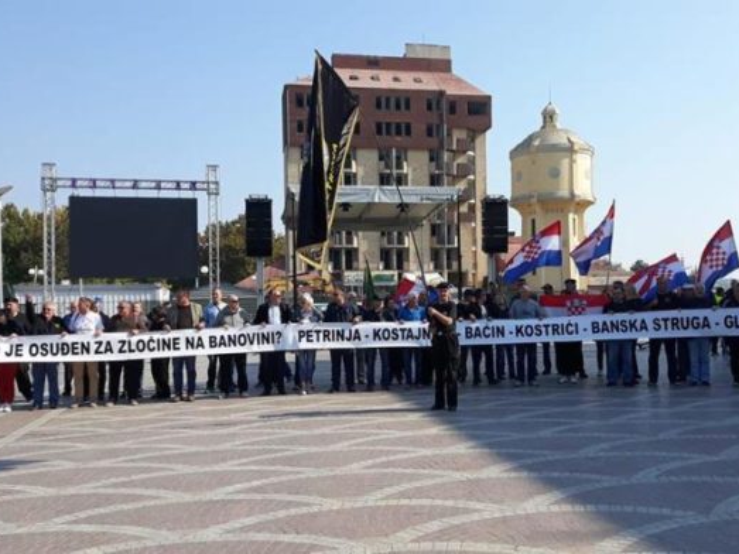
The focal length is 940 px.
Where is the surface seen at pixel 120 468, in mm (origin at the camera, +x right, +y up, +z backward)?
(-2472, -1905, -9488)

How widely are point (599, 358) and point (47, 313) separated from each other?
1013cm

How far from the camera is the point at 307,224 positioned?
17.0m

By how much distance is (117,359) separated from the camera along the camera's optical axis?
15781 millimetres

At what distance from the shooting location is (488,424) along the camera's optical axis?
38.6 ft

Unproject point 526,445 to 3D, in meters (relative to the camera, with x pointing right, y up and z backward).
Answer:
(1.67, -1.80, -9.98)

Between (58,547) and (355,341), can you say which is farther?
(355,341)

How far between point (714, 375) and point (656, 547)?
1314 centimetres

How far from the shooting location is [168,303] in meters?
18.0

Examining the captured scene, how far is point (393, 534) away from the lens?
6397 millimetres

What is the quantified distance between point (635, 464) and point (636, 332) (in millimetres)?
7799

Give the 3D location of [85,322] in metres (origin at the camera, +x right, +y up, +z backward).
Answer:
(-4.74, -0.77, -15.94)

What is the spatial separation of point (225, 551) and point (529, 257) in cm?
1554

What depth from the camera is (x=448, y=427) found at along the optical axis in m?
11.6

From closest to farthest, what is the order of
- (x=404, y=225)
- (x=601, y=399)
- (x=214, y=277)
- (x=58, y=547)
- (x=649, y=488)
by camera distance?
(x=58, y=547), (x=649, y=488), (x=601, y=399), (x=404, y=225), (x=214, y=277)

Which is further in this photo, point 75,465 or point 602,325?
point 602,325

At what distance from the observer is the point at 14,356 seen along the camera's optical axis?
50.5 ft

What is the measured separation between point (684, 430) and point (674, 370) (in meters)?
5.90

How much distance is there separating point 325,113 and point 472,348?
5.08 metres

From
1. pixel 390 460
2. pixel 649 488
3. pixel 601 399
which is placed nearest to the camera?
pixel 649 488

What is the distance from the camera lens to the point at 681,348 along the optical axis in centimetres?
1640

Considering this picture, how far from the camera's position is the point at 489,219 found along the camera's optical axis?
24.1m

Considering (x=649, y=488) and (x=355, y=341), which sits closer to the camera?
(x=649, y=488)
